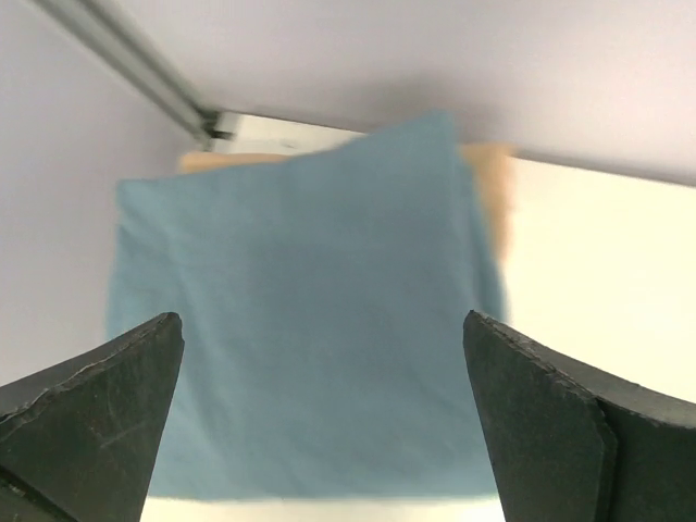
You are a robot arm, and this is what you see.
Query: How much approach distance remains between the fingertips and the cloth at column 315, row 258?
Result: 0.111 metres.
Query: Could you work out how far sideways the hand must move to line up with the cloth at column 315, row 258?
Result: 0.005 metres to the left.
